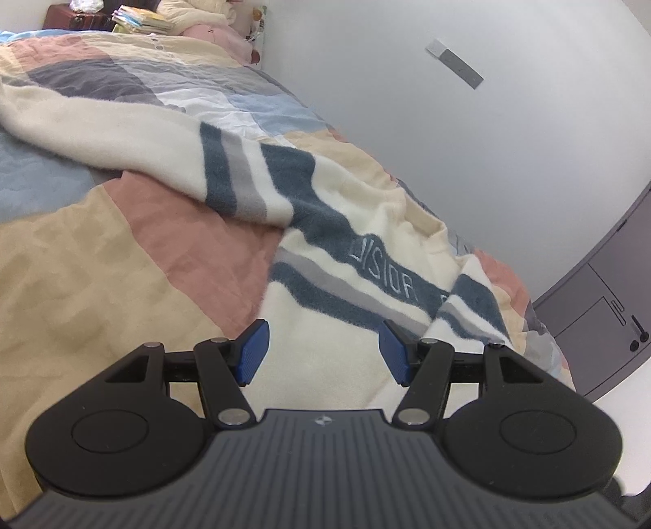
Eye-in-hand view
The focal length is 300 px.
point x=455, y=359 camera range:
4 inches.
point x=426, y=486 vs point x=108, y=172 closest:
Point x=426, y=486.
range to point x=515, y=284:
29 inches.
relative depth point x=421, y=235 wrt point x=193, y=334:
16 inches.
